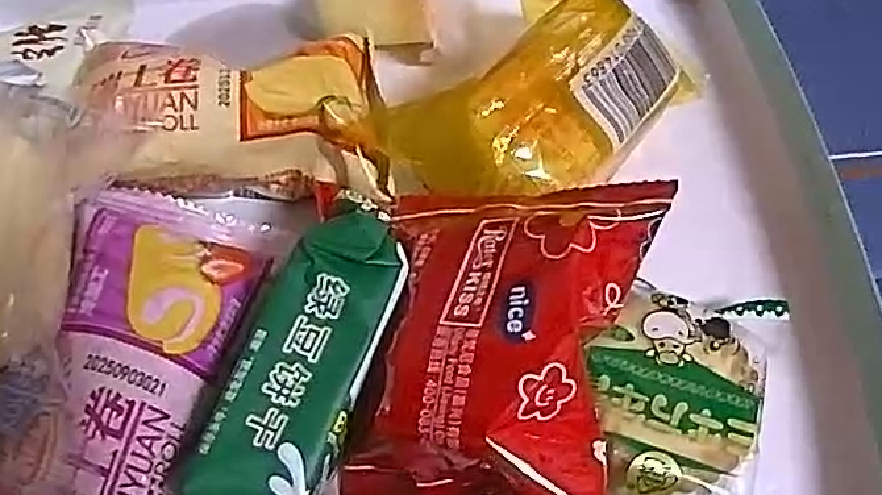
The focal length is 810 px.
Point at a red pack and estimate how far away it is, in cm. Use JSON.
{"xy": [479, 433], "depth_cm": 15.2}
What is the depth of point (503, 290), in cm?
15.9
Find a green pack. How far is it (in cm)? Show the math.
Location: (267, 445)
Edge pixels: (240, 352), (352, 404)
Apparent size = sqrt((352 - 240)^2 + (404 - 352)^2) = 123 px
Physical size ≈ 2.6 cm
Distance from the camera = focal length * physical size / apparent size = 810 * 2.6 / 123 = 17.1 cm
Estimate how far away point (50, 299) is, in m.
0.161
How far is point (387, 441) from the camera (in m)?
0.168
